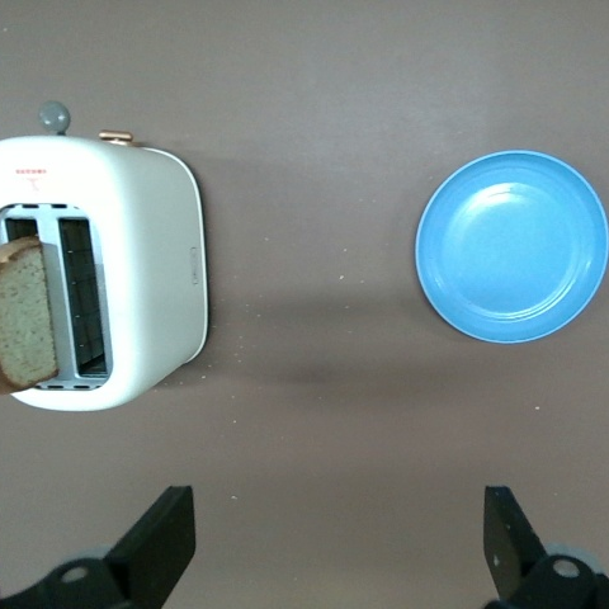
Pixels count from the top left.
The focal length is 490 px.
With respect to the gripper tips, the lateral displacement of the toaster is 189 mm left.
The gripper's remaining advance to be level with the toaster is 218 mm.
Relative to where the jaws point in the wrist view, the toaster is 124 mm up.
